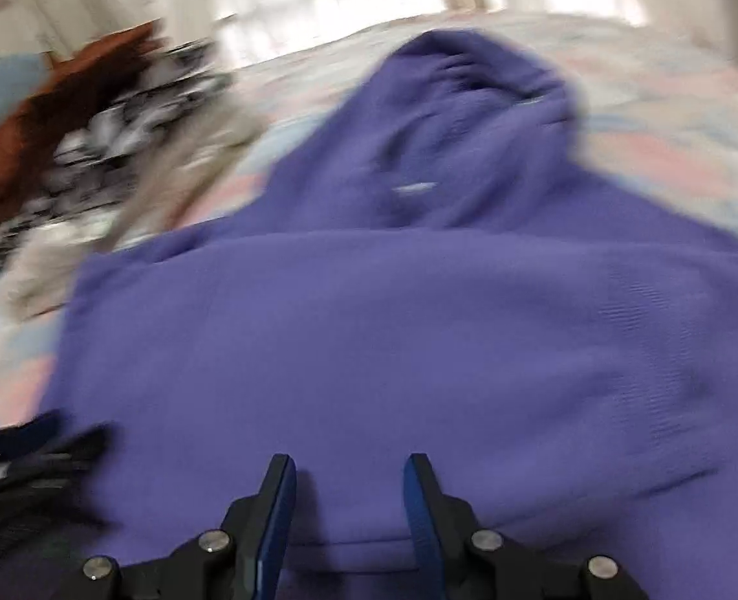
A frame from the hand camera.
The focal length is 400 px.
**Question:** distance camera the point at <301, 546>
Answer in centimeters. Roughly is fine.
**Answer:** 11 cm

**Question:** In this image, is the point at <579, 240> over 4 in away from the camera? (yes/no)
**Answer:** yes

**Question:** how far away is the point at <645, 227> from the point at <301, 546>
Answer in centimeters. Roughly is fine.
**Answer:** 22 cm

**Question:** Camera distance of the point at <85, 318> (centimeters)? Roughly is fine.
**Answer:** 24 cm

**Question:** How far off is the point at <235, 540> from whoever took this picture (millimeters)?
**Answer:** 69 mm

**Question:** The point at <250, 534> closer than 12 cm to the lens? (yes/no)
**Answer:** yes

